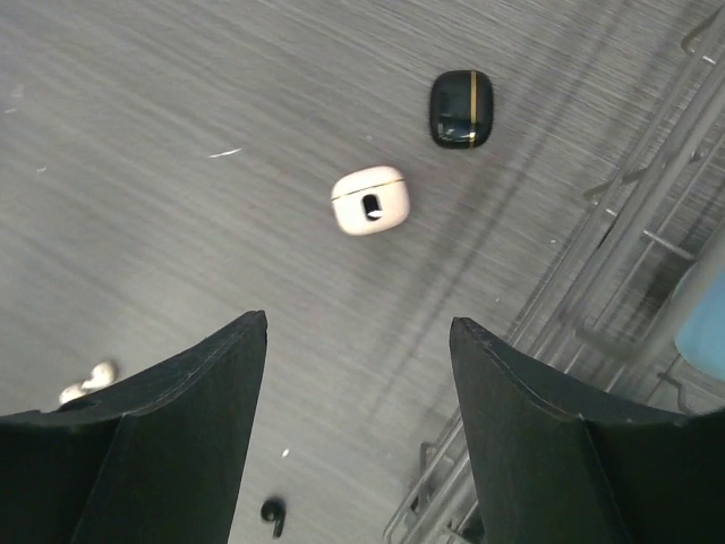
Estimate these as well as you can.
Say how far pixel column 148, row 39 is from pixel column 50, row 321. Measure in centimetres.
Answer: 24.4 centimetres
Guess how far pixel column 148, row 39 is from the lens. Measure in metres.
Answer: 0.344 metres
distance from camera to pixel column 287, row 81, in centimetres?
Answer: 33.4 centimetres
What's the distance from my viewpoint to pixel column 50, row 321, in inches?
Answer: 14.4 inches
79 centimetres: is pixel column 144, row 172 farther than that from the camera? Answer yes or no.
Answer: no
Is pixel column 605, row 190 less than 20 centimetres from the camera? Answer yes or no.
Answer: no
